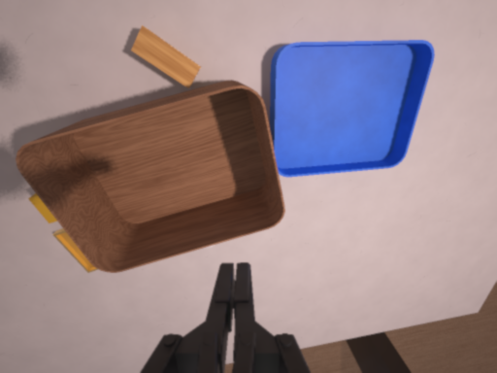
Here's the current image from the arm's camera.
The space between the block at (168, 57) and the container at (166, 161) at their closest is 4 millimetres.
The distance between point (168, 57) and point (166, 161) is 156 millimetres.
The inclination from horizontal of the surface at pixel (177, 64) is 0 deg.
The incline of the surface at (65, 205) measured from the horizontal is 90 deg.
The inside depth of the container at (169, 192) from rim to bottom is 115 millimetres.
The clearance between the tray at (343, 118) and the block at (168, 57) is 102 millimetres.
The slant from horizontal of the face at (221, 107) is 0 deg.
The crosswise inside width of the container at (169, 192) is 189 millimetres.
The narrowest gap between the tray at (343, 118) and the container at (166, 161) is 11 millimetres.
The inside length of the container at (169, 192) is 268 millimetres.
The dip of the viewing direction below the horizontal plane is 62 deg.
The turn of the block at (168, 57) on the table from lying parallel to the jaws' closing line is 35 deg.
